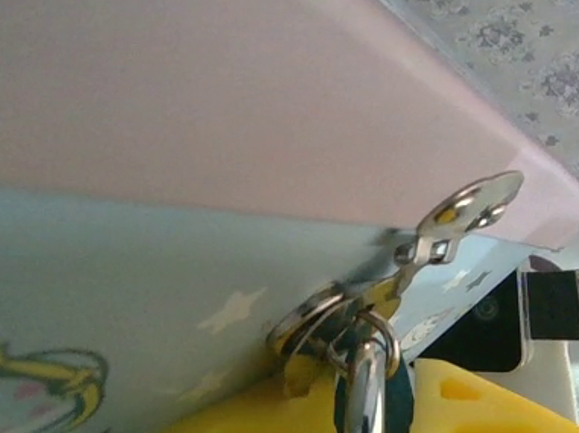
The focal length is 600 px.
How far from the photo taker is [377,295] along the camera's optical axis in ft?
0.28

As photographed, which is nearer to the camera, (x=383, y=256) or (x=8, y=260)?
(x=8, y=260)

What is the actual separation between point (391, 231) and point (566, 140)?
1.946 ft

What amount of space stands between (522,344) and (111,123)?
176 mm

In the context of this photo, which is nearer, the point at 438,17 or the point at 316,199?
the point at 316,199

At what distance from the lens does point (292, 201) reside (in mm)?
62

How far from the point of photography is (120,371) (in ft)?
0.23

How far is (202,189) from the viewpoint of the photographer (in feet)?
0.18

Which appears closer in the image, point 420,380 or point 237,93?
point 237,93

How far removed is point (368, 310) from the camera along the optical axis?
0.08 meters

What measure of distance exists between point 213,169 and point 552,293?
0.556 ft

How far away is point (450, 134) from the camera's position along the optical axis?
0.07 metres

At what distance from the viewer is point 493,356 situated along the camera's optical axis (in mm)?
192

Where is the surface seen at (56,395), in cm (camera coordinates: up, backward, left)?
(-1.8, -6.6, 2.4)

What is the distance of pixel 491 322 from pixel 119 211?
0.542 feet

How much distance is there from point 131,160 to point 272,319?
0.119 feet

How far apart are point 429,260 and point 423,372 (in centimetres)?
1.6

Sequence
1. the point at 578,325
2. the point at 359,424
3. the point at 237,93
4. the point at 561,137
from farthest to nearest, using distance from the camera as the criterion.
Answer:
the point at 561,137, the point at 578,325, the point at 359,424, the point at 237,93

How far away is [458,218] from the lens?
0.08 meters

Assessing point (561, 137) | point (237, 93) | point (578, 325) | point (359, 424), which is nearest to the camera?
point (237, 93)

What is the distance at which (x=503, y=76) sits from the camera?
24.02 inches

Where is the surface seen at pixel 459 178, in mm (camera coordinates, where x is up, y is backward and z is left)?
(5, -76, -22)

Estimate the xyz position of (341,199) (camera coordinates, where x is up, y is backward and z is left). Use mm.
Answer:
(2, -66, -6)
